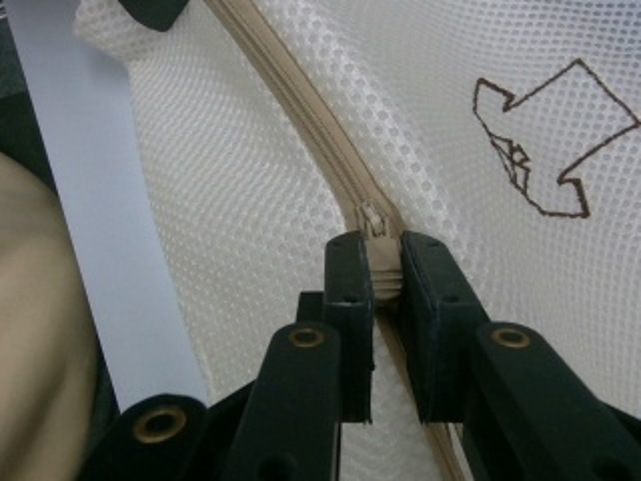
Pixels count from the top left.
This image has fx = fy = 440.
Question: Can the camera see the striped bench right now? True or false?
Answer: false

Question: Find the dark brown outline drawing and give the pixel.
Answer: (551, 141)

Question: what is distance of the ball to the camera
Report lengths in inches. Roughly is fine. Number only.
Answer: no ball in this image

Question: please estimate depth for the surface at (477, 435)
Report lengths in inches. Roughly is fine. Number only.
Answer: 3

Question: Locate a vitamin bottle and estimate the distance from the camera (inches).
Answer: not found

